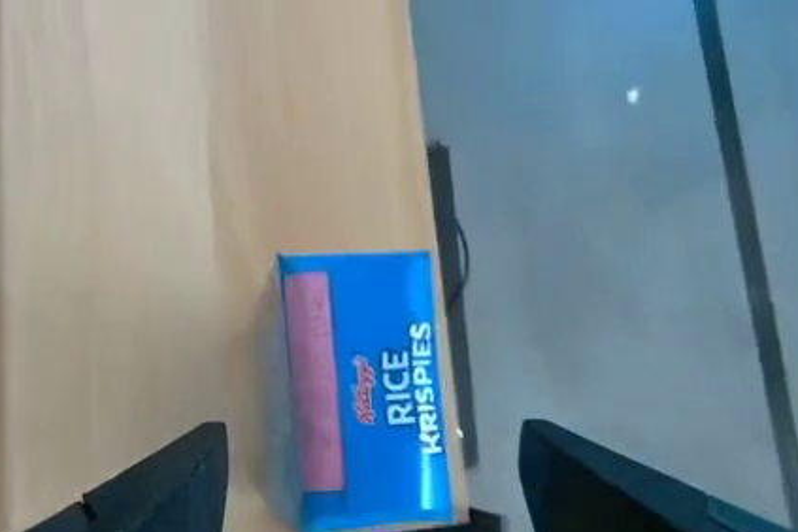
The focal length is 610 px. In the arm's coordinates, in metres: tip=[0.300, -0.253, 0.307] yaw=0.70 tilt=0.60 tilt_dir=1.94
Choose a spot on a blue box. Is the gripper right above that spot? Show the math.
Blue box: pixel (359, 463)
Going straight down, the gripper lands at: (331, 450)
Error right in the image ~ 0.007 m
Error up in the image ~ -0.002 m
Image right, in the arm's axes = (cos(yaw), sin(yaw)) = (cos(0.70), sin(0.70)) = (0.765, 0.644)
Image up, in the arm's axes = (-sin(yaw), cos(yaw)) = (-0.644, 0.765)
Move = error right * image right + error up * image up = 0.007 * (0.765, 0.644) + (-0.002) * (-0.644, 0.765) = (0.007, 0.003) m
Goal = tip + move = (0.300, -0.253) + (0.007, 0.003) = (0.307, -0.250) m
Length of the move = sqrt(0.007**2 + 0.003**2) = 0.008 m
Lined up (within 0.02 m)? 0.008 < 0.02, so yes
